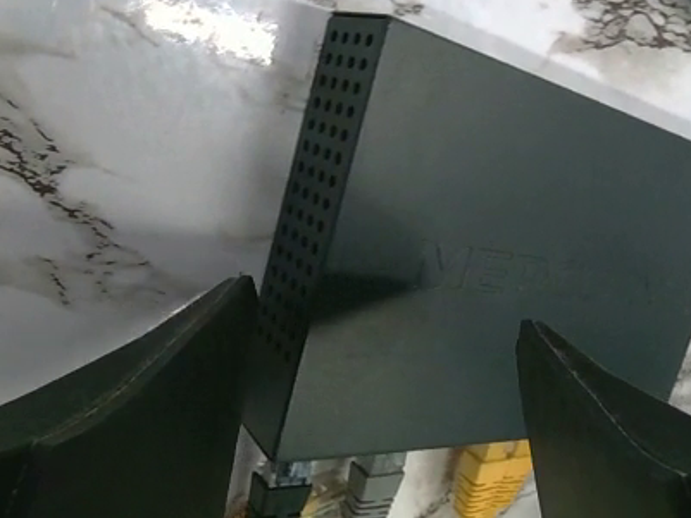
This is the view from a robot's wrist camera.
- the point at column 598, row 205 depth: 0.18 m
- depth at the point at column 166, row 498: 0.10 m
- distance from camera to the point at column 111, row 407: 0.09 m
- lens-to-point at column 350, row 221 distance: 0.14 m
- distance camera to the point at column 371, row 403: 0.16 m
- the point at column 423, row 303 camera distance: 0.16 m
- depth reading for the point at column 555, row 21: 0.19 m
